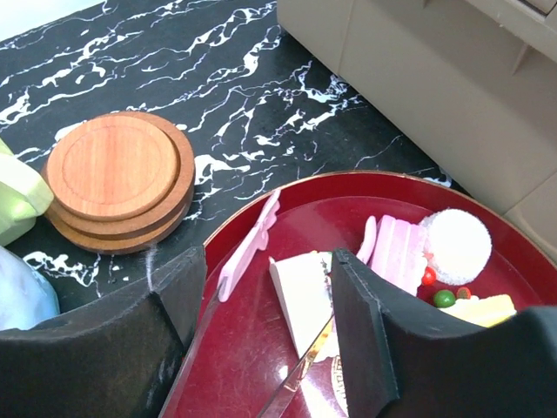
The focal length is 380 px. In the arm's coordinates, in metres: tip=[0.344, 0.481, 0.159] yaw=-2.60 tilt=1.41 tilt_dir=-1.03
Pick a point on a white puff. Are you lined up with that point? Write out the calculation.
White puff: at (459, 241)
Going straight down, the gripper lands at: (265, 335)
Offset right in the image: about 0.141 m
Offset up in the image: about 0.060 m
Image right, in the arm's axes = (cos(yaw), sin(yaw)) = (cos(-2.60), sin(-2.60)) = (-0.857, -0.516)
Image up, in the arm's axes = (-sin(yaw), cos(yaw)) = (0.516, -0.857)
Move = offset right * image right + offset up * image up = 0.141 * (-0.857, -0.516) + 0.060 * (0.516, -0.857) = (-0.090, -0.124) m
Goal = tip + move = (0.344, 0.481) + (-0.090, -0.124) = (0.254, 0.357) m
Length of the move = sqrt((-0.090)^2 + (-0.124)^2) = 0.153 m
Lined up (within 0.02 m)? 0.153 >= 0.02, so no
